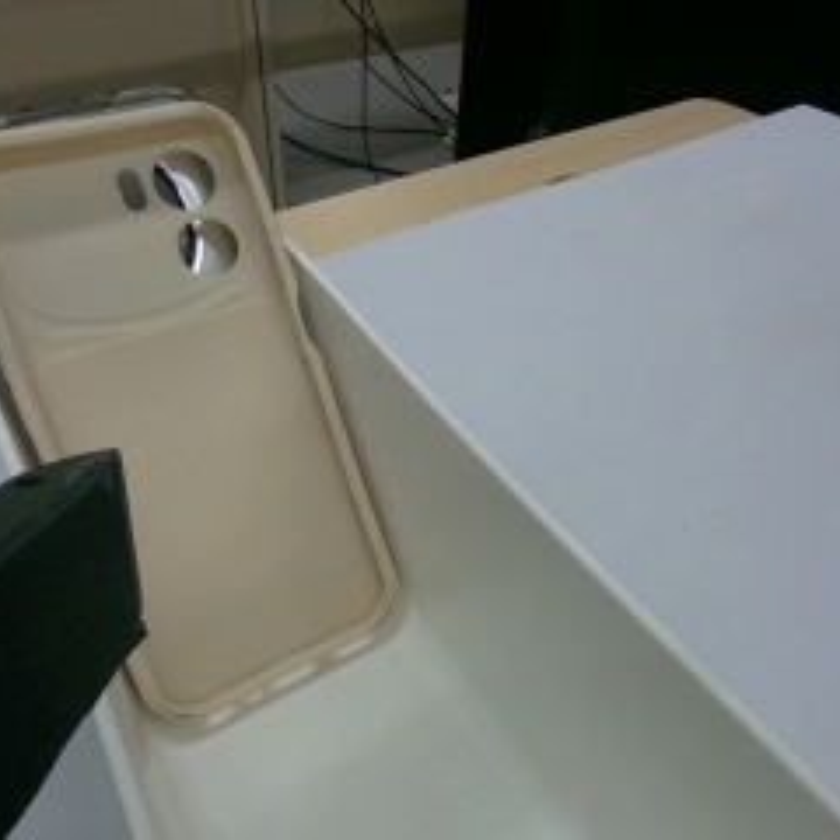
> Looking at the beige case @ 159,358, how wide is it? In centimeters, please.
Approx. 8 centimeters
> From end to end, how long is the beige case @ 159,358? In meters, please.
Approx. 0.17 meters
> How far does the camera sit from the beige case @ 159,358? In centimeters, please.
Approx. 22 centimeters
